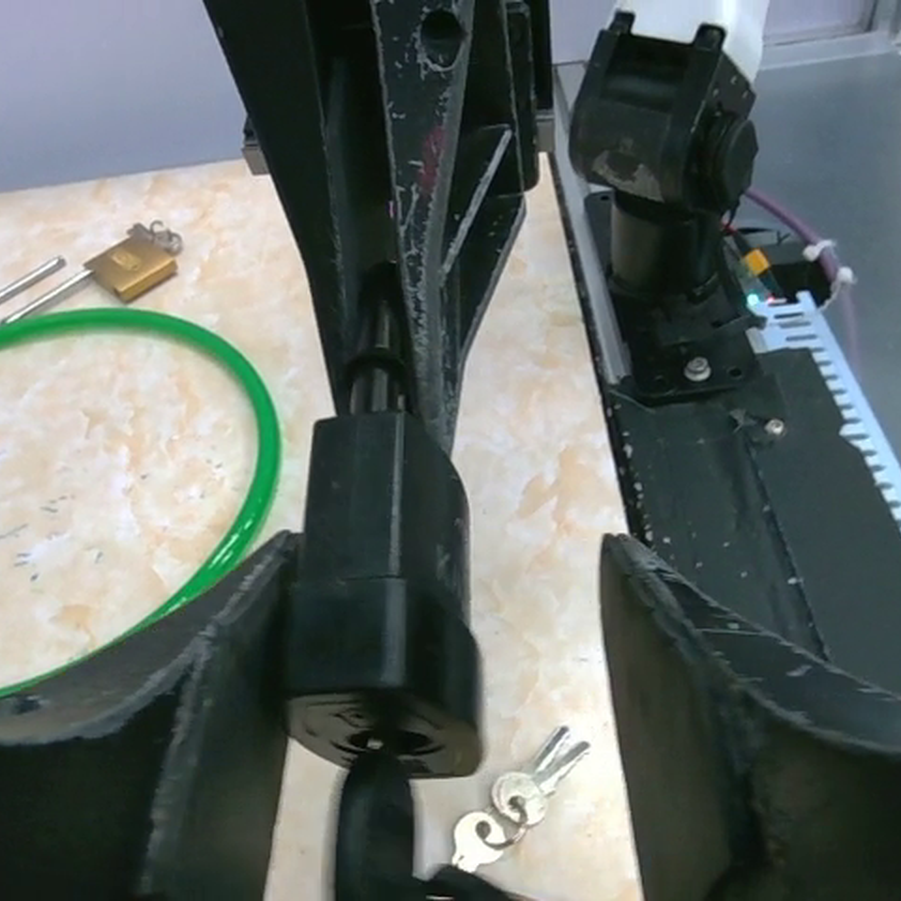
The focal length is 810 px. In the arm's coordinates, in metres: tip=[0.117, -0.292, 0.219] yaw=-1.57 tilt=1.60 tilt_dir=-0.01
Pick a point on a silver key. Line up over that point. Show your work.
Silver key: pixel (483, 839)
Going straight down, the gripper lands at: (454, 555)
Error right in the picture ~ -0.024 m, ignoring height (the point only appears right of the landing spot because of the viewpoint)
Error up in the picture ~ 0.010 m, ignoring height (the point only appears below the landing spot because of the viewpoint)
Picture right, in the arm's axes = (cos(yaw), sin(yaw)) = (cos(-1.57), sin(-1.57)) = (0.001, -1.000)
Picture up, in the arm's axes = (-sin(yaw), cos(yaw)) = (1.000, 0.001)
Move = error right * picture right + error up * picture up = -0.024 * (0.001, -1.000) + 0.010 * (1.000, 0.001) = (0.010, 0.024) m
New position = tip + move = (0.117, -0.292) + (0.010, 0.024) = (0.127, -0.268) m
Length of the move = sqrt(0.010**2 + 0.024**2) = 0.026 m
Lined up to begin with (within 0.02 m)? 0.026 >= 0.02, so no
